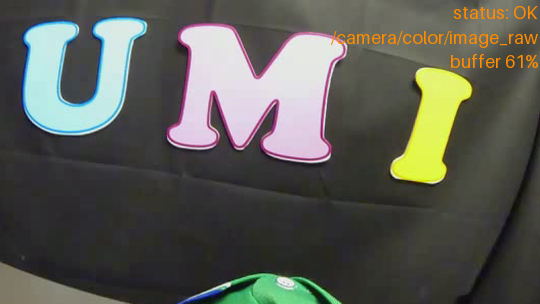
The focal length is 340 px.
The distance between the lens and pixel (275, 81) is 694 mm.
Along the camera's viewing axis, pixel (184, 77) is 684 mm out.
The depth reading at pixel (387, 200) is 734 mm.
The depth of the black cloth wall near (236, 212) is 725 mm.
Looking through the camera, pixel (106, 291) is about 726 mm away.
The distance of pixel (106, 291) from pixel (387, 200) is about 758 mm.
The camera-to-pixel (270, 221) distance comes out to 730 mm.
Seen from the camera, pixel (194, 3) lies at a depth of 659 mm.
